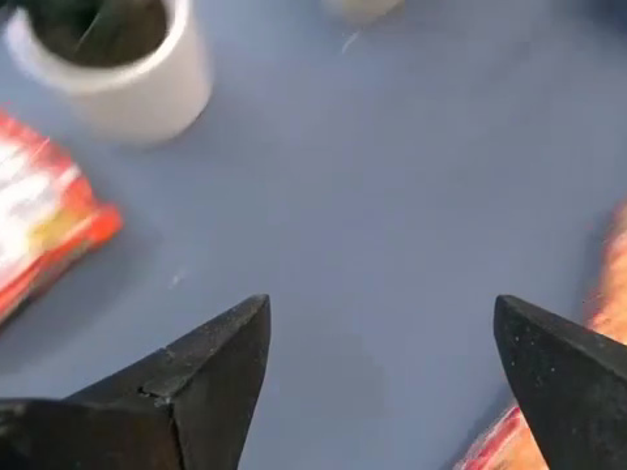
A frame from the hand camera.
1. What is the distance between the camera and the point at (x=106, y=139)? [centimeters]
Maybe 31.0 cm.
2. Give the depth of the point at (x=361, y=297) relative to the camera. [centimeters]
Around 28.2 cm.
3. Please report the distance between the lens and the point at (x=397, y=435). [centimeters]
I'd estimate 25.8 cm.
